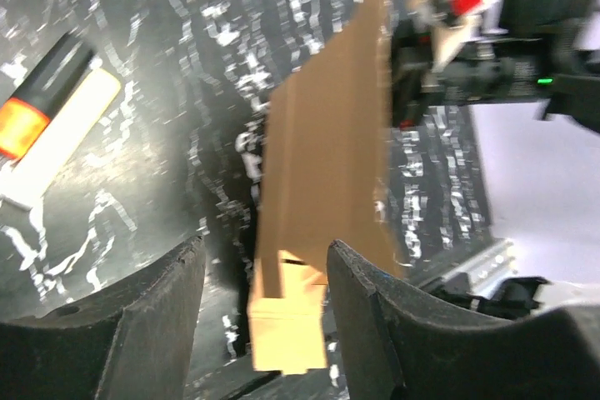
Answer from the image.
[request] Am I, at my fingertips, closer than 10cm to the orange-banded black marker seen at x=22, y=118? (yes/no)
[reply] no
